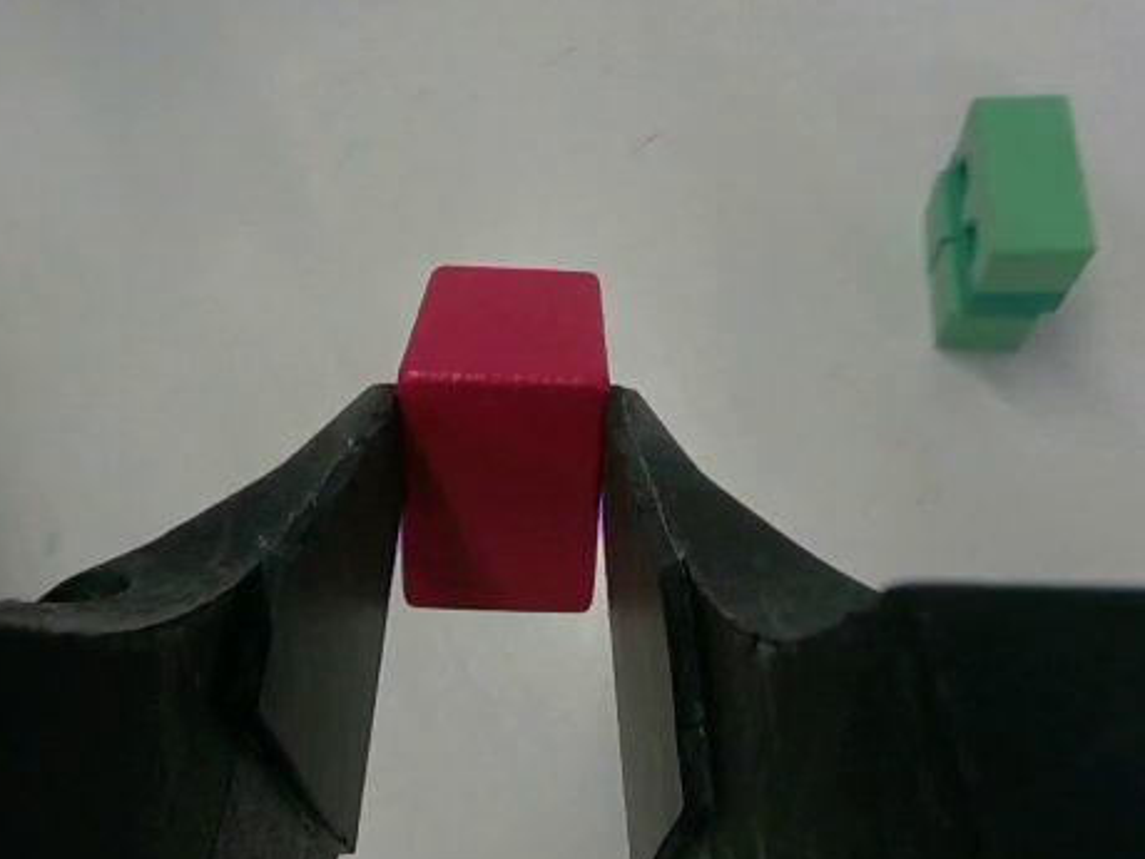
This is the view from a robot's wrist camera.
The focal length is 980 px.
Q: Could you tell me the width of the green block at pixel column 1019, row 168?
A) 62 millimetres B) 37 millimetres
A: B)
Q: How far is the green block at pixel column 1019, row 168 to the red block at pixel column 504, row 382?
A) 363 millimetres B) 241 millimetres C) 545 millimetres D) 160 millimetres
A: B)
Q: Check the length of the green block at pixel column 1019, row 168.
A) 65 millimetres B) 35 millimetres C) 18 millimetres D) 122 millimetres
A: A)
